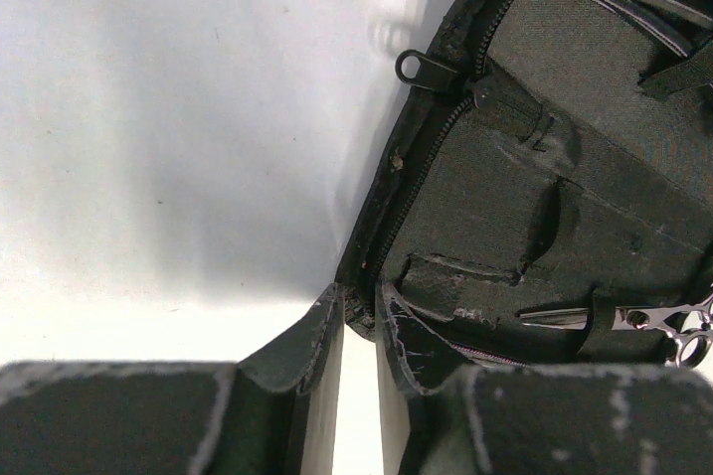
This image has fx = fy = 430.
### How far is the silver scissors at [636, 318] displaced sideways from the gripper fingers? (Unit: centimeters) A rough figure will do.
right by 14

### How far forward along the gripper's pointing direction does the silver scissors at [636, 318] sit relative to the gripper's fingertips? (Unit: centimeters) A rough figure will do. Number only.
2

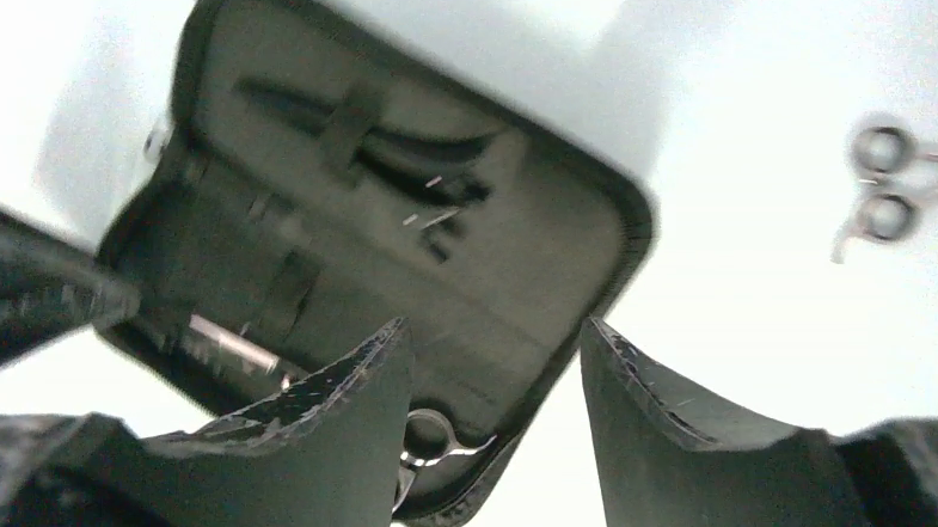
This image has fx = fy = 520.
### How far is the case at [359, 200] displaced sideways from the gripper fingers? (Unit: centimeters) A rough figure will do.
left by 6

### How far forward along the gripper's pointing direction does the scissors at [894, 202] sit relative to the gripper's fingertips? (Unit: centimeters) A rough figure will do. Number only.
10

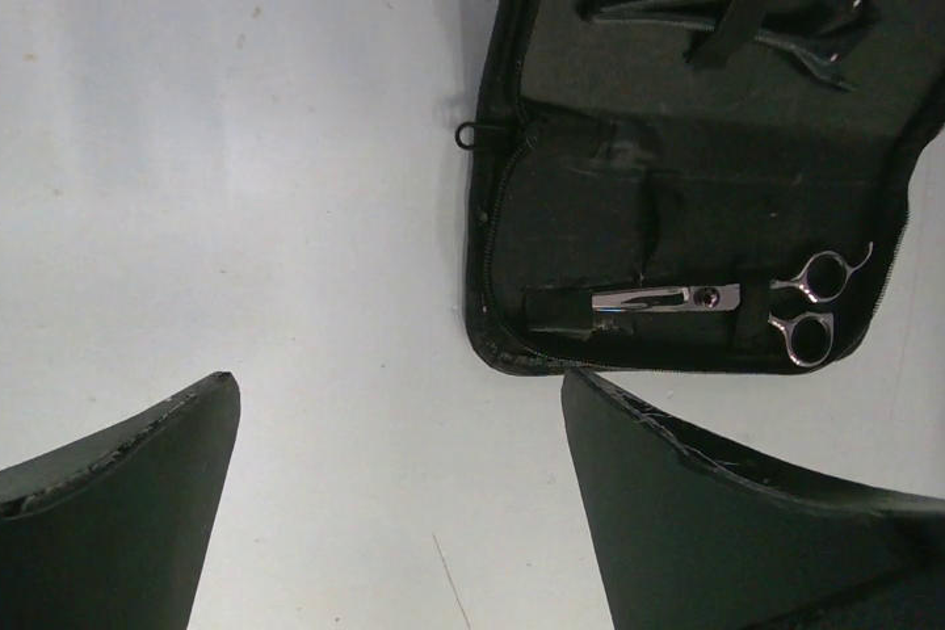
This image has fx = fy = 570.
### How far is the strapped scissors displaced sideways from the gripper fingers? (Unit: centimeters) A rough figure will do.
right by 20

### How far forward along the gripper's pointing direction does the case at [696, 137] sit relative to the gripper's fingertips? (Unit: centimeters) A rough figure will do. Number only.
12

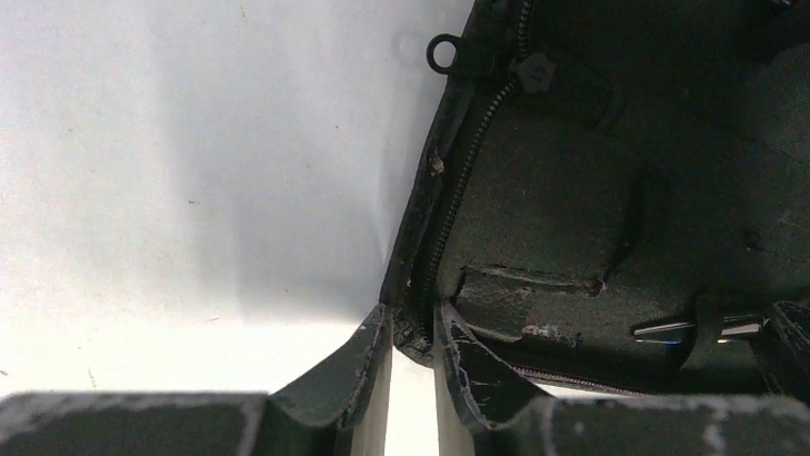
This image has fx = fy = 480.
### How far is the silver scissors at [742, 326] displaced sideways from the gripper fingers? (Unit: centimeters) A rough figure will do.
right by 14

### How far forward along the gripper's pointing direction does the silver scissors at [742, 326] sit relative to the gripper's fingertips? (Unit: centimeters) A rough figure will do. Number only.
2

